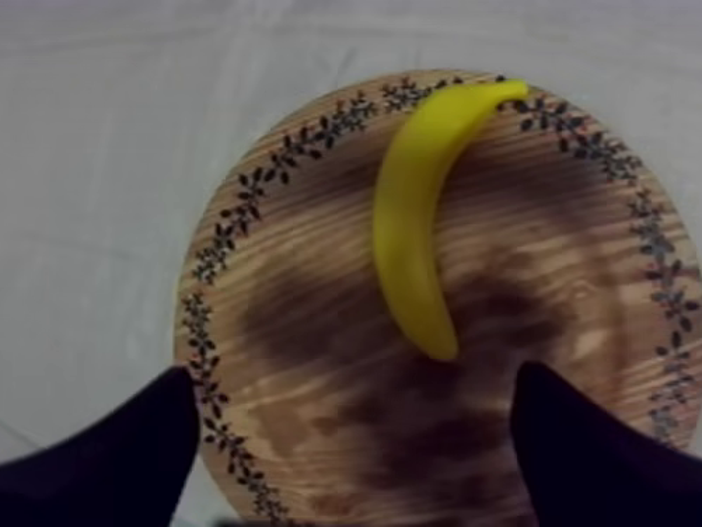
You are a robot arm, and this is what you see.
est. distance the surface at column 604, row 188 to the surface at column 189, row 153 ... 250 millimeters
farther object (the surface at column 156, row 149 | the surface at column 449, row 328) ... the surface at column 156, row 149
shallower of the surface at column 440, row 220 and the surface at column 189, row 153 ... the surface at column 440, row 220
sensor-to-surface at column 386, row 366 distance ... 295 millimeters
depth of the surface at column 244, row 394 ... 312 millimeters
